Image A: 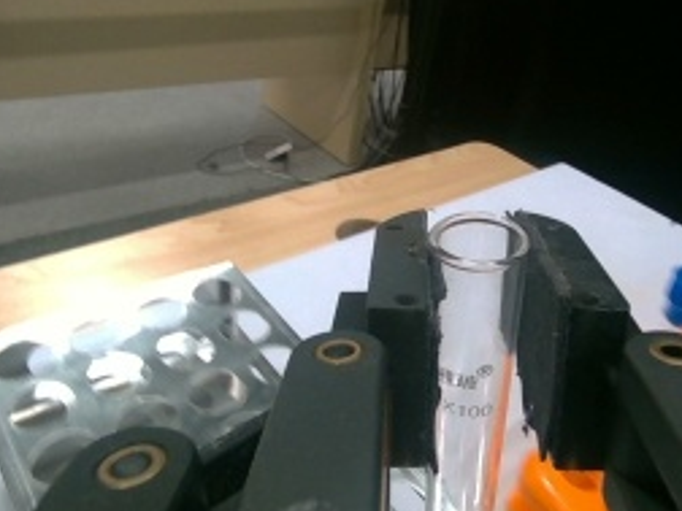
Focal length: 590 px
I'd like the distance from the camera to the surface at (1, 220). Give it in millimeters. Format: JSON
{"answer_mm": 1585}
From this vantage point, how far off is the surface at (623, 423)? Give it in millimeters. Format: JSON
{"answer_mm": 73}
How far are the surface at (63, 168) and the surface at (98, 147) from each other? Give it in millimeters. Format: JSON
{"answer_mm": 168}
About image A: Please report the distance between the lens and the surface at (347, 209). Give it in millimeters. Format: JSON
{"answer_mm": 496}
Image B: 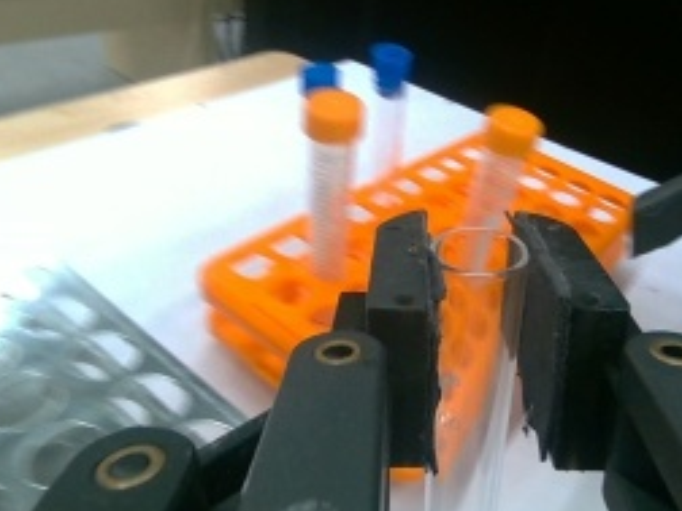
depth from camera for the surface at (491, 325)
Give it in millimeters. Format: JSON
{"answer_mm": 92}
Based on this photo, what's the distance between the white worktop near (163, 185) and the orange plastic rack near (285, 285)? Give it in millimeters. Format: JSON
{"answer_mm": 177}
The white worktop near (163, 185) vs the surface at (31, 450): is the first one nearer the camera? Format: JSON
{"answer": false}
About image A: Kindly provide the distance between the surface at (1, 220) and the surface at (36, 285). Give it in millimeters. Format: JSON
{"answer_mm": 1379}
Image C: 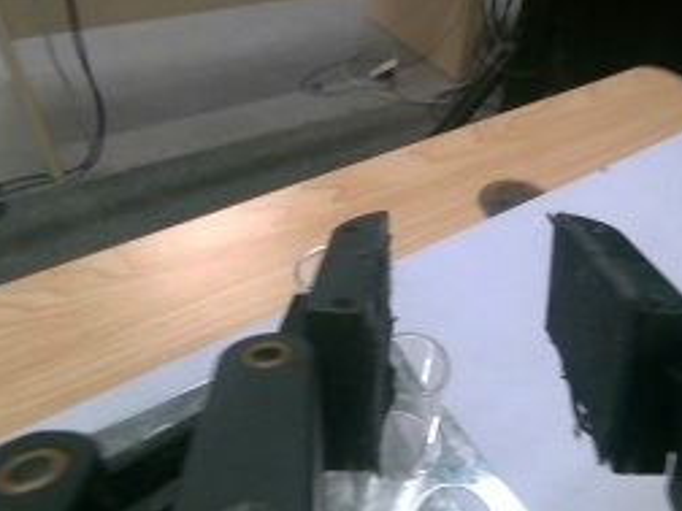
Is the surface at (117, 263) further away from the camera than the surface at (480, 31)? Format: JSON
{"answer": false}
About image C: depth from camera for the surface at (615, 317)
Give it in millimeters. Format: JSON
{"answer_mm": 76}
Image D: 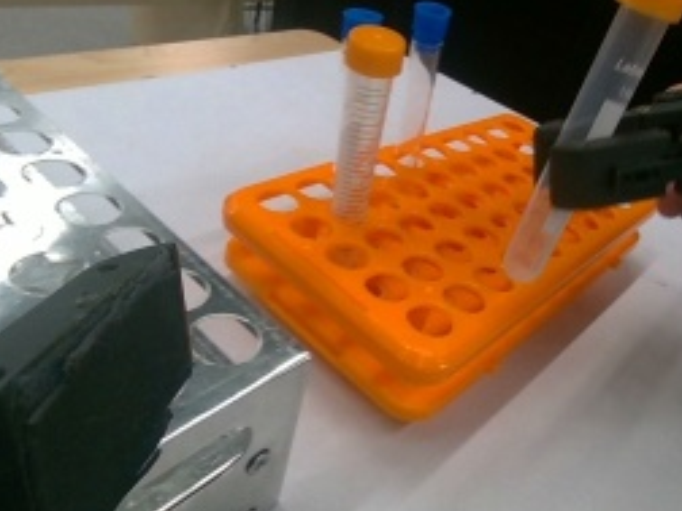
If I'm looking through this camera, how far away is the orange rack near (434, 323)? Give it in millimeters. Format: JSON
{"answer_mm": 225}
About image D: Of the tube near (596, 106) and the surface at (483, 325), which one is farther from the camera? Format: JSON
{"answer": "surface at (483, 325)"}
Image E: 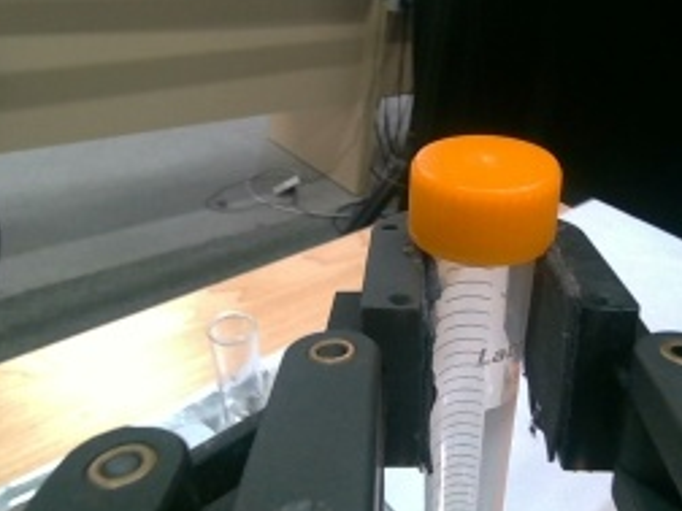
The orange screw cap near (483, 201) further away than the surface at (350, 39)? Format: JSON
{"answer": false}
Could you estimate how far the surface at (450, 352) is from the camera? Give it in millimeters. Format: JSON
{"answer_mm": 94}
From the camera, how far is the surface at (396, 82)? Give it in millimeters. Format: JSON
{"answer_mm": 1763}
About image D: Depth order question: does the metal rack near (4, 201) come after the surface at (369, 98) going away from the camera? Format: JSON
{"answer": false}
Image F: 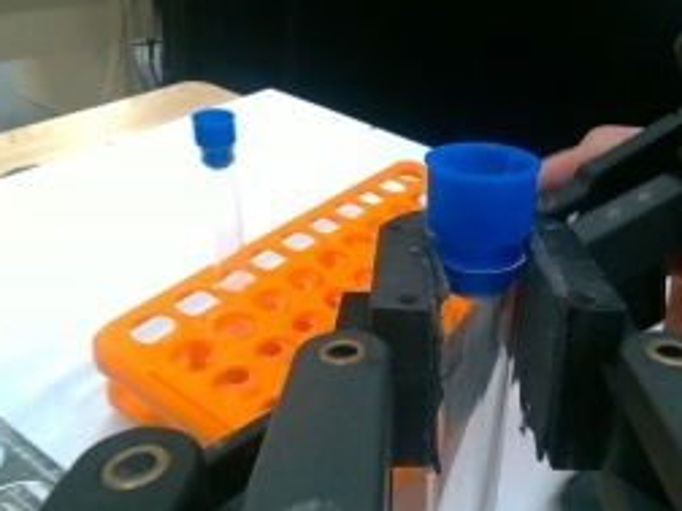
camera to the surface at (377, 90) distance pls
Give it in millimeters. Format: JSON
{"answer_mm": 1281}
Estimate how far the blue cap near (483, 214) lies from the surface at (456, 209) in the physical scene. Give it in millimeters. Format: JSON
{"answer_mm": 4}
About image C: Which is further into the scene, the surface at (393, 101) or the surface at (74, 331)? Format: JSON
{"answer": "surface at (393, 101)"}
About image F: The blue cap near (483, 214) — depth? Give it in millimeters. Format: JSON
{"answer_mm": 88}
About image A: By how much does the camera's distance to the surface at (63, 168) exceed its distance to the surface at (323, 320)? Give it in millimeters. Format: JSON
{"answer_mm": 1470}
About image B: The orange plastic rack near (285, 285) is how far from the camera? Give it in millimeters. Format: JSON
{"answer_mm": 256}
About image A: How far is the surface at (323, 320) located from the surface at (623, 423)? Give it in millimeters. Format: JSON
{"answer_mm": 281}
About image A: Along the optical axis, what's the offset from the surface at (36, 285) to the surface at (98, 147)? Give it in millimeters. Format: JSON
{"answer_mm": 1573}
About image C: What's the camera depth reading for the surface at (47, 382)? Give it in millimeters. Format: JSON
{"answer_mm": 264}
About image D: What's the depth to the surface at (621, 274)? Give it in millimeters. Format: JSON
{"answer_mm": 357}
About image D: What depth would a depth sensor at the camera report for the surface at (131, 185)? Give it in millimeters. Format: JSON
{"answer_mm": 339}
